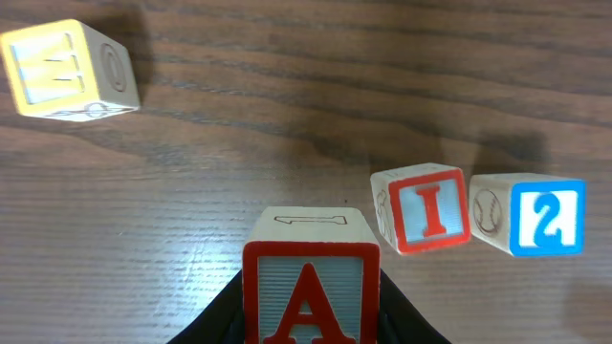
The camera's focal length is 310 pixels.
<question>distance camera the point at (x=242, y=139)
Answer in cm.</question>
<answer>Along the camera's viewing axis, the point at (x=242, y=139) is 14.5cm out.</answer>
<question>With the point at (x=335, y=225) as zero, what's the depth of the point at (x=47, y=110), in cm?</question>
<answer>In this image, the point at (x=47, y=110) is behind the point at (x=335, y=225) by roughly 4.0cm.</answer>
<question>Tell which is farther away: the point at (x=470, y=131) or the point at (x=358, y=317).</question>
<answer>Ranking the point at (x=470, y=131) and the point at (x=358, y=317) by depth, the farther comes out as the point at (x=470, y=131).</answer>
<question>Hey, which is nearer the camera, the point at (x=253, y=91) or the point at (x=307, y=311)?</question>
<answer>Of the point at (x=307, y=311) and the point at (x=253, y=91), the one nearer the lens is the point at (x=307, y=311).</answer>
